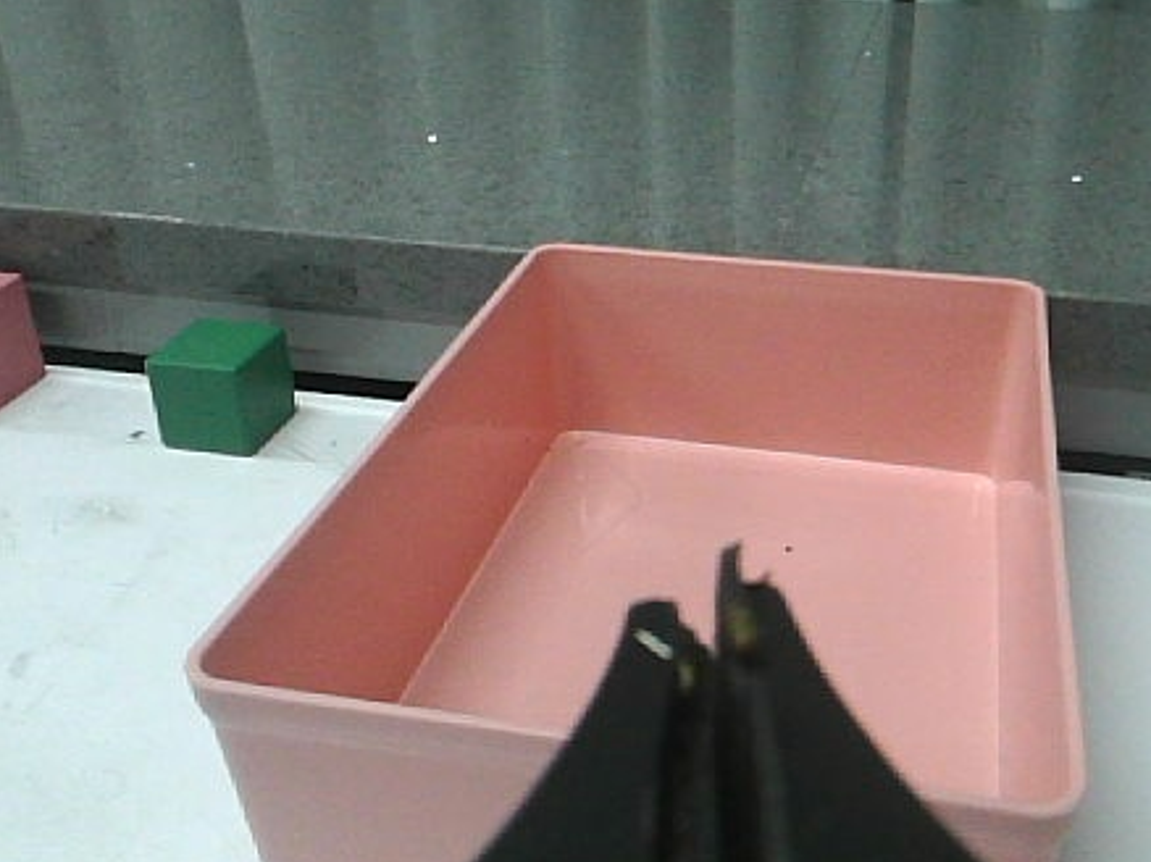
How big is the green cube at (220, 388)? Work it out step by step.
Physical span ≈ 6.5 cm
Edges: (220, 321), (220, 450)
Span in the image = 450 − 321 = 129 px
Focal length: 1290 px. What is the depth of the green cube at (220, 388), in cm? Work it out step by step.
Distance from the camera = focal length × physical span / span in the image = 1290 × 6.5 / 129 = 65.0 cm
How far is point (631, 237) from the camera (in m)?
0.65
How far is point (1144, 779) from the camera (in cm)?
45.2
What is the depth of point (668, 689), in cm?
9.4
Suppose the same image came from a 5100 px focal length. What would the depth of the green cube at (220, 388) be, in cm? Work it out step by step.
Distance from the camera = focal length × physical span / span in the image = 5100 × 6.5 / 129 = 257.0 cm
